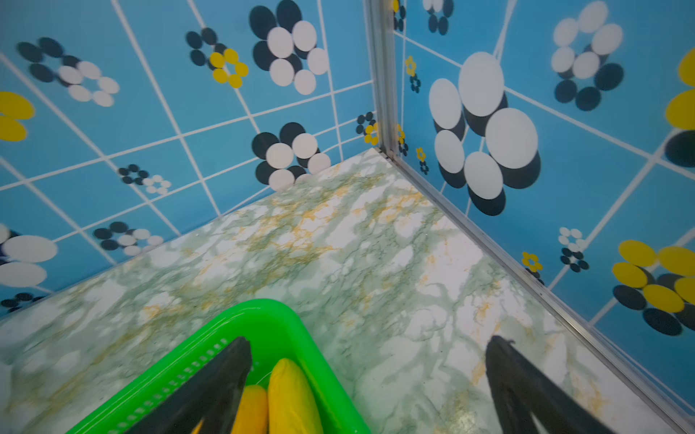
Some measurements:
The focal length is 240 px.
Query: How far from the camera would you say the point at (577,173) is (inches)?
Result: 10.7in.
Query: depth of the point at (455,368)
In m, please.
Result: 0.275m.
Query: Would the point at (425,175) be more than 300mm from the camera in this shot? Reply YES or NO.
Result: YES.
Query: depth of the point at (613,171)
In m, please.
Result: 0.241m.
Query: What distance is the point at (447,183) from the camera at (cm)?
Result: 48.2cm.
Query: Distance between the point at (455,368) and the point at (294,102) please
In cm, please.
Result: 47.5cm.
